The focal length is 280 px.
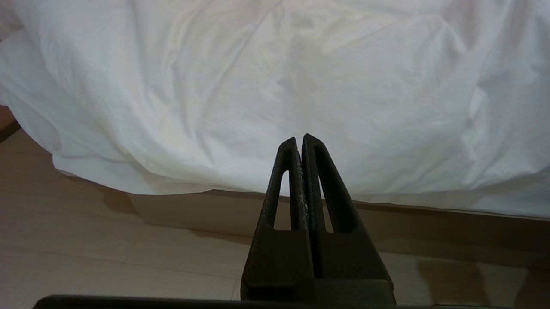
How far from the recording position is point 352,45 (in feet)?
1.203

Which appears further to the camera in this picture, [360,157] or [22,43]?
[22,43]

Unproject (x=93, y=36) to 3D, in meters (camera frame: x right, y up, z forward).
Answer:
(-0.251, 0.169, 0.378)

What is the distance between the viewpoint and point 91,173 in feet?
2.007

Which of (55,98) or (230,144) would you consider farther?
(55,98)

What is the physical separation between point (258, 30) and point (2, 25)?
0.678 m

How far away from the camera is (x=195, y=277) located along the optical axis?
759 millimetres

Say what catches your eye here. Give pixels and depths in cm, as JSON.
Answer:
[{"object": "wood floor", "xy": [108, 252], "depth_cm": 82.1}, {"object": "bed", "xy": [304, 92], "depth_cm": 37.1}]

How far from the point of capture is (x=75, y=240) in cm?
85.3

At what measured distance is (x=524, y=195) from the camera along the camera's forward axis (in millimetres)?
468

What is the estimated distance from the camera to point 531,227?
1.948ft

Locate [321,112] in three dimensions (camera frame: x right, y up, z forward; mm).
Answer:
(57, 60, 362)

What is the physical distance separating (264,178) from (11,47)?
58.0 cm

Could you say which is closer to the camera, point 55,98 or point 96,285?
point 55,98

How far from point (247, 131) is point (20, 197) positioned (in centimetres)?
107.6

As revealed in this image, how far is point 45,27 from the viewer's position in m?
0.385

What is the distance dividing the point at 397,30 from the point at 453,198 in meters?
0.306

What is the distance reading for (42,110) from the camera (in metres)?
0.548
